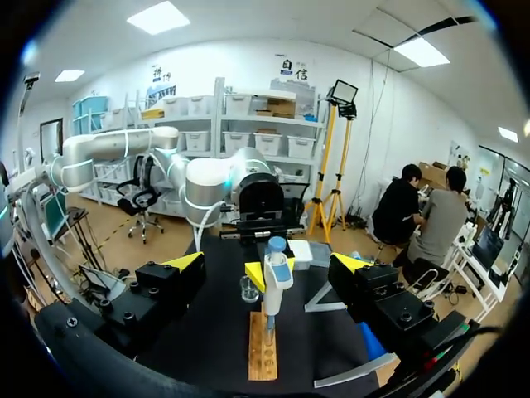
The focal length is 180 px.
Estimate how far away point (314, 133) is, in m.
2.111
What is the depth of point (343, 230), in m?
2.375
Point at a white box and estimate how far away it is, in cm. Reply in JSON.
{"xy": [301, 147], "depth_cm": 177.4}
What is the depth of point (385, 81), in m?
1.812
